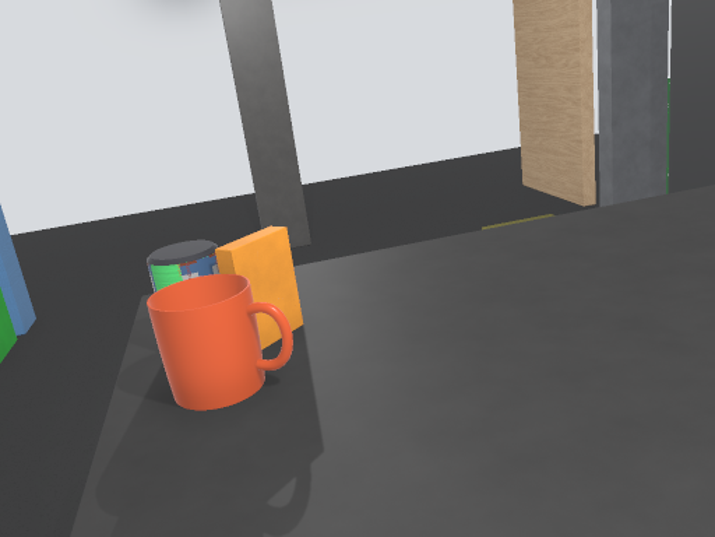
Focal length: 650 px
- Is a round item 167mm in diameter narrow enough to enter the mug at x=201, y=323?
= no
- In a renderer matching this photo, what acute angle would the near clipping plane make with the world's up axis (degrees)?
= 18
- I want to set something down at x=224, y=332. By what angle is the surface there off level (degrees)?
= 89
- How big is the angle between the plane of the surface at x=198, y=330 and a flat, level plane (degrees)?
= 89
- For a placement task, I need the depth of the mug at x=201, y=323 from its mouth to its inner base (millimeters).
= 89
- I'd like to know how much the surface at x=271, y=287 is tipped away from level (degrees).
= 90
